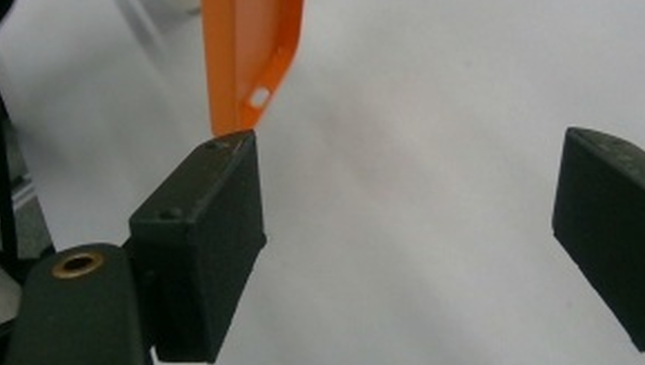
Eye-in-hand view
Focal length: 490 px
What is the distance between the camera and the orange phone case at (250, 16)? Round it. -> About 8 inches
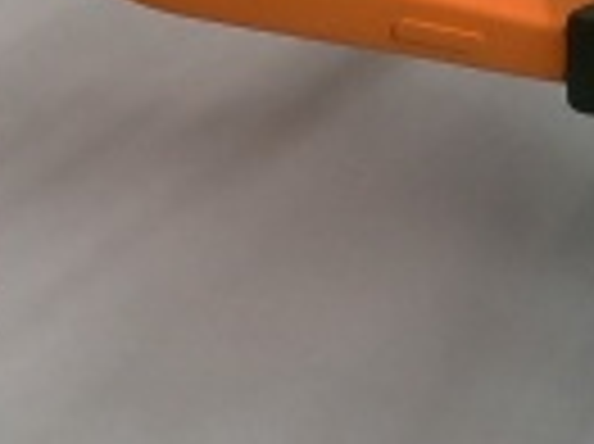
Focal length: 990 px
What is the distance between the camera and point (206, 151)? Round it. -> About 10 inches
